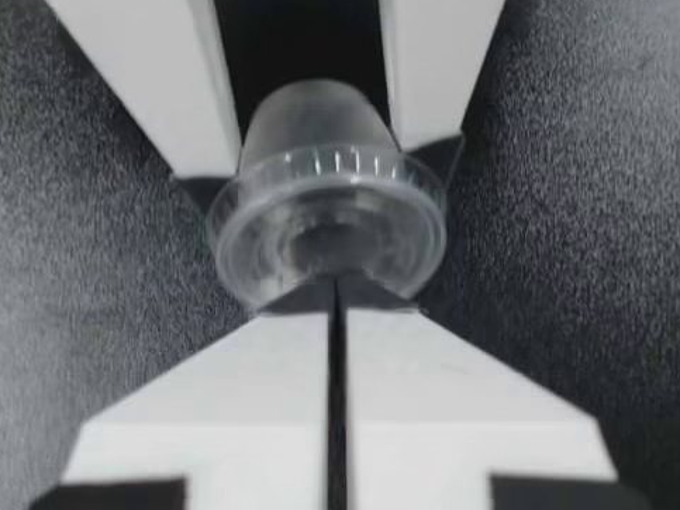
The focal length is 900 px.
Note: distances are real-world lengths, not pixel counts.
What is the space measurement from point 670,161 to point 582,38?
0.033 m

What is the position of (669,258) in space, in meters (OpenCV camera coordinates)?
(0.067, 0.001, 0.185)

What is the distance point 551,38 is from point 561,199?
37 mm

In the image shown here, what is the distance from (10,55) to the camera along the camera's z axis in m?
0.205

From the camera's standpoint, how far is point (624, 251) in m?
0.186

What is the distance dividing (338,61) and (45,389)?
0.095 m

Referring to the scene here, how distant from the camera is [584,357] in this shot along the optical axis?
18.0cm

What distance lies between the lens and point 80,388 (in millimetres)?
184

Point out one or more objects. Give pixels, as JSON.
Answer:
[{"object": "lid", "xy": [325, 231]}]

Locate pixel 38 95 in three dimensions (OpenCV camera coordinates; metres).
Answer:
(-0.068, -0.036, 0.202)

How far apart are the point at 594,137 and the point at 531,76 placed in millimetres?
19

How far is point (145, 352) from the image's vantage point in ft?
0.608

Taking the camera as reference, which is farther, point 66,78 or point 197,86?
point 66,78

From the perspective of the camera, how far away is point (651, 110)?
0.193 metres

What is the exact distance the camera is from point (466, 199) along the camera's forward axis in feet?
0.624

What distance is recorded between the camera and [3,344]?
18.7 cm
